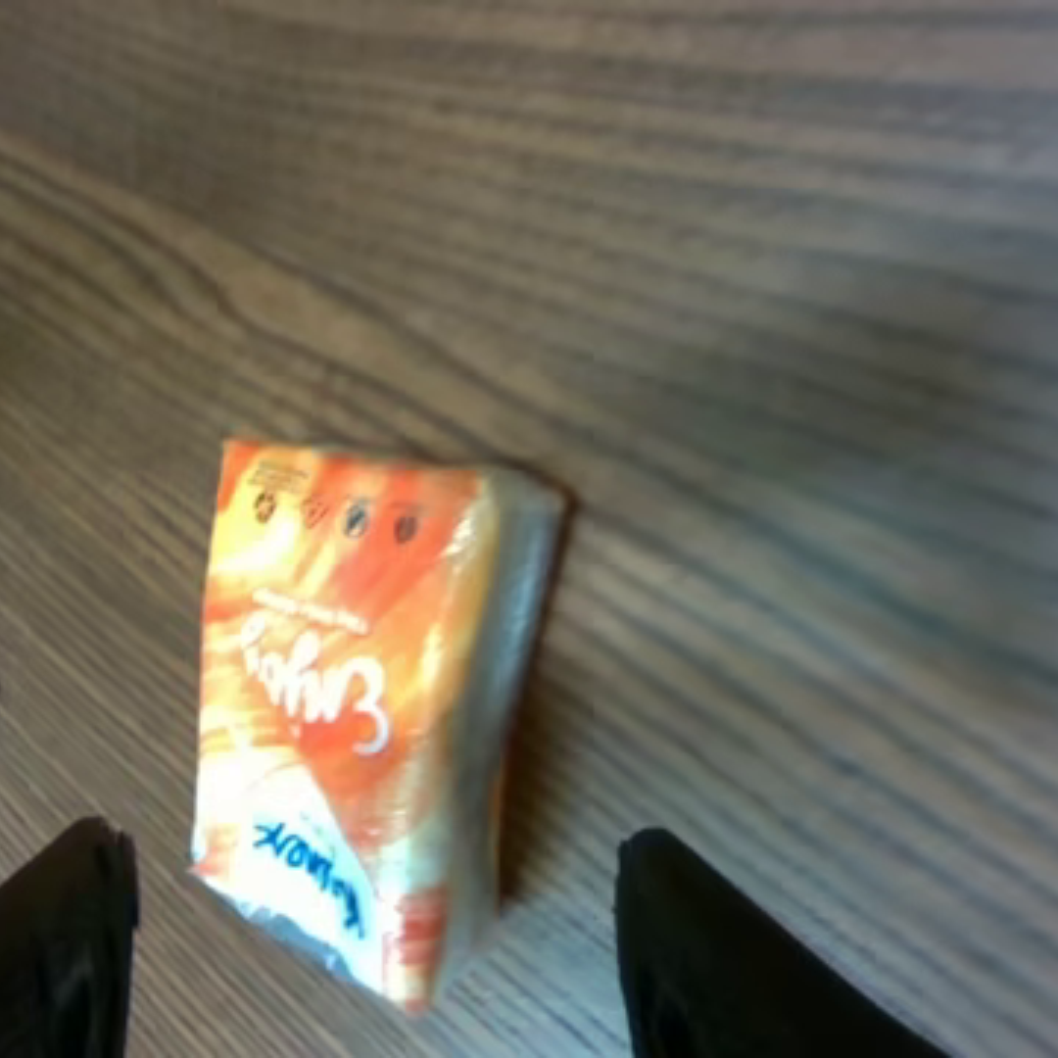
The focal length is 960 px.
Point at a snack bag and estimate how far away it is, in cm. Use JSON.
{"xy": [377, 556], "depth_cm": 13.1}
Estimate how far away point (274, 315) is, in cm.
17.9
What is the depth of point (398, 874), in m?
0.13
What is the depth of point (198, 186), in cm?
18.8
